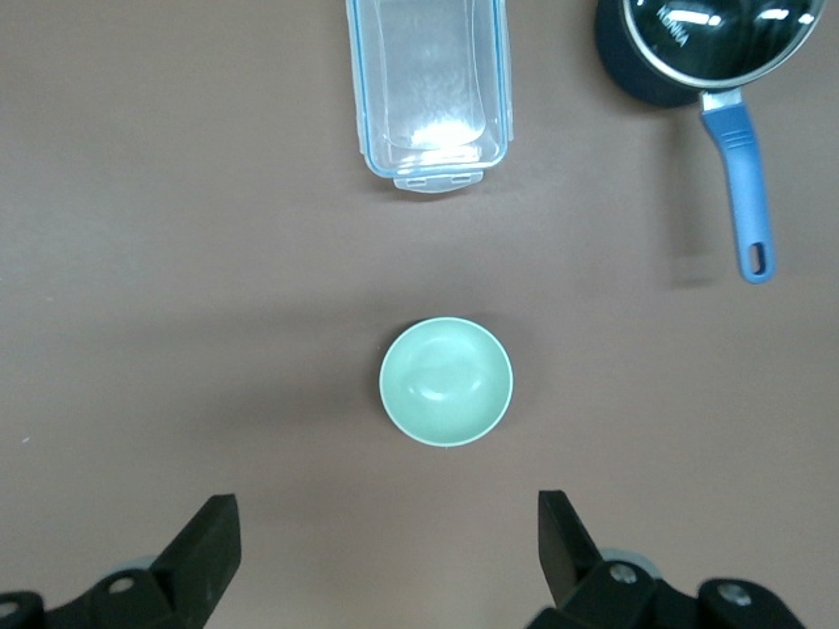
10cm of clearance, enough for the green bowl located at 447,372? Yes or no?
no
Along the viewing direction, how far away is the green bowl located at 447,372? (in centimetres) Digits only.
56
